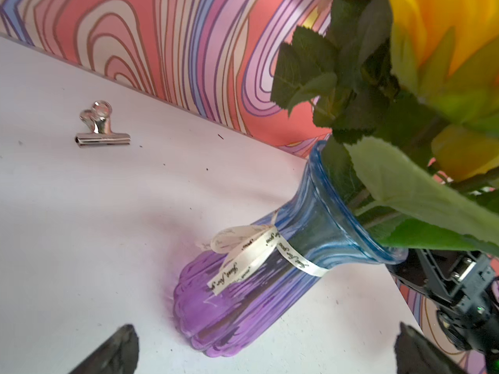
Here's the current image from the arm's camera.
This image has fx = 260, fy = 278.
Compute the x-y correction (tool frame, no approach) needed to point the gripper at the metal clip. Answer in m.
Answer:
left 0.215, then up 0.017
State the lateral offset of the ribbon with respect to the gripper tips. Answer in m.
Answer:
left 0.008
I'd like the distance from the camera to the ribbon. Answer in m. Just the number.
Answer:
0.188
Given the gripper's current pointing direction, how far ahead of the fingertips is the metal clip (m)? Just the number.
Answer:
0.278
